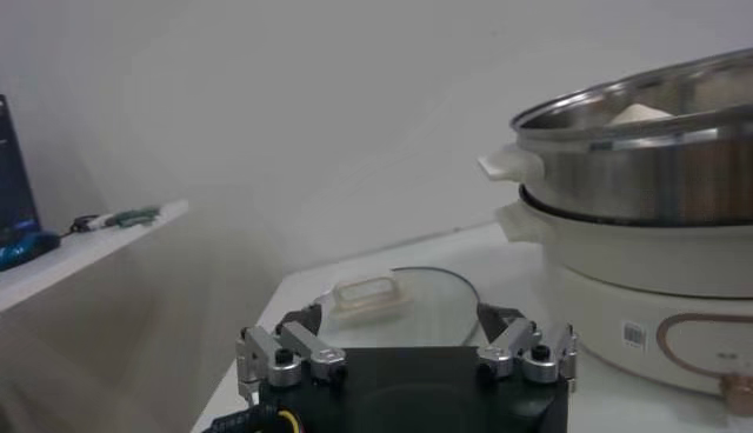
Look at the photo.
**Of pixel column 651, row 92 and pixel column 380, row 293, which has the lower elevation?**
It's pixel column 380, row 293.

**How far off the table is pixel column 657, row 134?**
Its height is 21.3 centimeters.

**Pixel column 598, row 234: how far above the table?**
It's 14.0 centimeters up.

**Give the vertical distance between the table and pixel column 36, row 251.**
Its height is 21.9 centimeters.

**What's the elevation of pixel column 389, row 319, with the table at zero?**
It's 0.0 centimeters up.

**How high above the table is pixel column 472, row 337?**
Its height is 0.0 centimeters.

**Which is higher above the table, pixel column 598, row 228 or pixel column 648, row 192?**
Pixel column 648, row 192 is higher.

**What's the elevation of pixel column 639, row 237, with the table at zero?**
Its height is 14.1 centimeters.

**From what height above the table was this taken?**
The camera is at 28.1 centimeters.

